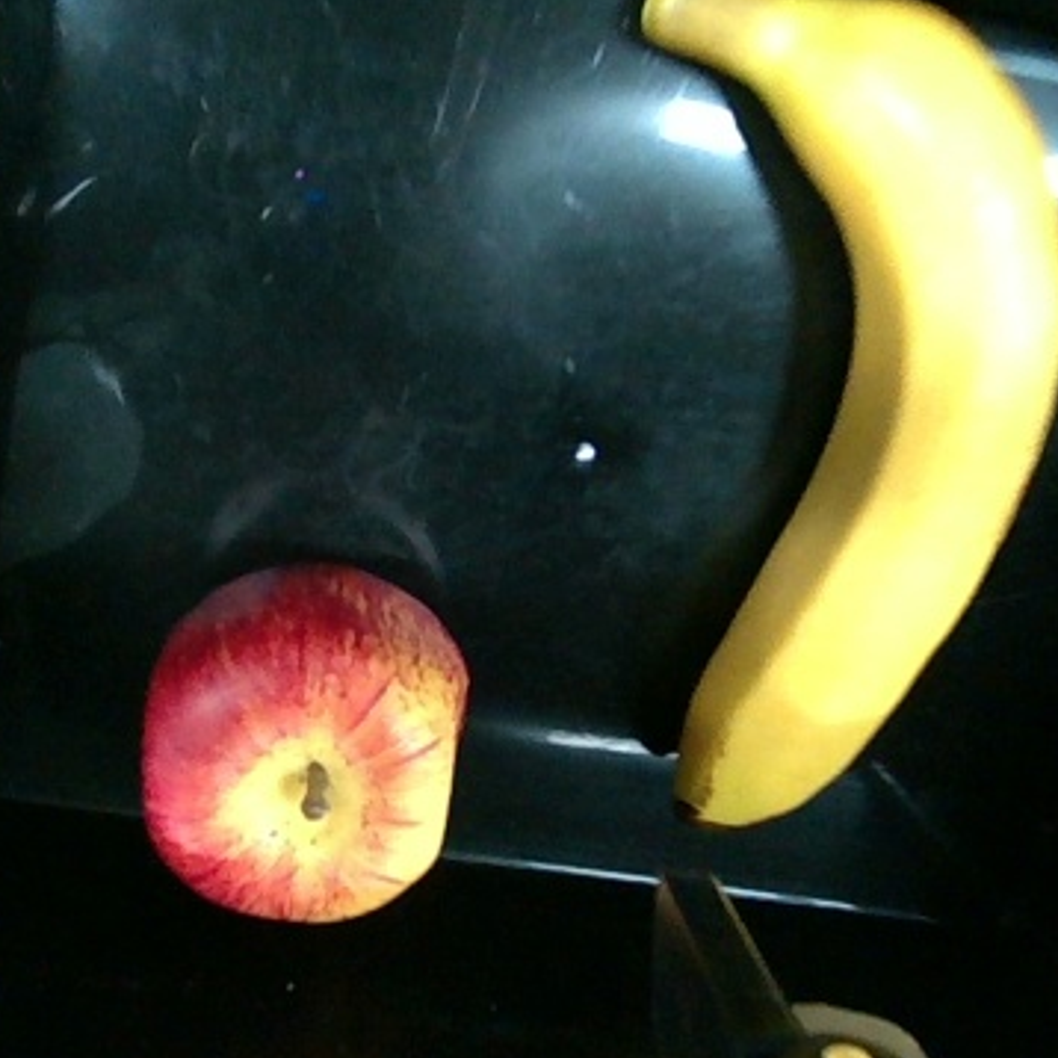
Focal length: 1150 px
The breadth of the apple is about 0.062 meters.
The apple lies at roughly 0.217 meters from the camera.
Seen from the camera, the banana lies at a depth of 0.235 meters.
The segment joining the apple seen at x=305, y=740 and the banana seen at x=899, y=370 has a length of 0.142 meters.
